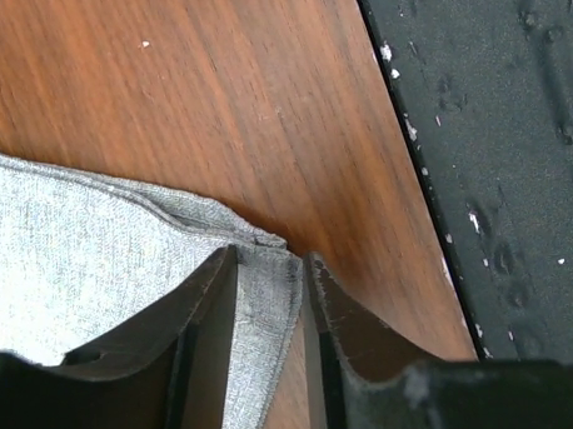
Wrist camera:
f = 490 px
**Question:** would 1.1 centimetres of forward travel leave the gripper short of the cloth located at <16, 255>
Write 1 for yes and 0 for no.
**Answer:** 1

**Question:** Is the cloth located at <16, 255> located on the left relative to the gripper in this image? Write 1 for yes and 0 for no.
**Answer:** 1

